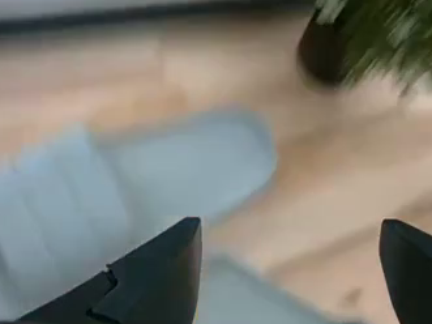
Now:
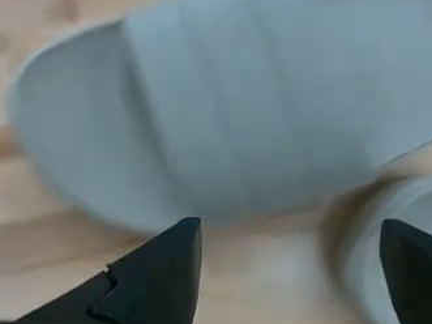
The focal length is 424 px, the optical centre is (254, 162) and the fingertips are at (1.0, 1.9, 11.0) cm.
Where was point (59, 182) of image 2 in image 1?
out of view
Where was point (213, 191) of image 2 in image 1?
[38, 279]
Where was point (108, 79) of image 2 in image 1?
out of view
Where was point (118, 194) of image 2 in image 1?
out of view
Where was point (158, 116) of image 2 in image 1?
out of view
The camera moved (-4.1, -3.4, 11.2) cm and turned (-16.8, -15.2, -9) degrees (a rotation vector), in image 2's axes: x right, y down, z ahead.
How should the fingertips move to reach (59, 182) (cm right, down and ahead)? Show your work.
Match in image 1: out of view, so can't triangulate
Depth ≈ 18.3 cm
Right of the camera = (x − centre x) × depth ÷ focal length = (59 − 254) × 18.3 ÷ 424 = -8.4 cm
Down from the camera = (y − centre y) × depth ÷ focal length = (182 − 162) × 18.3 ÷ 424 = 0.9 cm
Offset = (right, down, depth) − fingertips = (-8.4, 0.9, 18.3) − (1.0, 1.9, 11.0) = (-9.4, -1.0, 7.3) cm
Between the fingers? no
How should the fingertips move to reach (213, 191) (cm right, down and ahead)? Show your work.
Match in image 1: (38, 279)
Lens distortion: small
Without the rotation = (38, 279) rotated by (16.8, 15.2, 9) degrees = (165, 124)
Parallax in y = 124 − 191 = -67 px
Pixels from centre = 124 − 162 = -38 px
Depth = (focal length × move down − pixels from centre × move ahead) ÷ parallax = (424 × (-3.4) − (-38) × 11.2) ÷ (-67) = (-1441.6 − (-425.6)) ÷ (-67) = -1016 ÷ (-67) = 15.2 cm
Right of the camera = (x − centre x) × depth ÷ focal length = (213 − 254) × 15.2 ÷ 424 = -1.5 cm
Down from the camera = (y − centre y) × depth ÷ focal length = (191 − 162) × 15.2 ÷ 424 = 1.0 cm
Offset = (right, down, depth) − fingertips = (-1.5, 1.0, 15.2) − (1.0, 1.9, 11.0) = (-2.5, -0.9, 4.2) cm
Between the fingers? no
